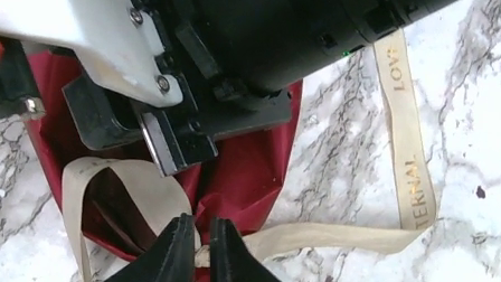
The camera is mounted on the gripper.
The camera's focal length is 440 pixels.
### From fingertips to the beige ribbon, what's the distance in centimeters? A rough figure will do. Answer in JSON.
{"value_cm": 7}

### quick check: the maroon wrap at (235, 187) left or right of the tool tip
Answer in JSON.
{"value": "right"}

### I need the approach-axis distance from the fingertips to the maroon wrap. [centimeters] A rough figure will do. Answer in JSON.
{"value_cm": 6}

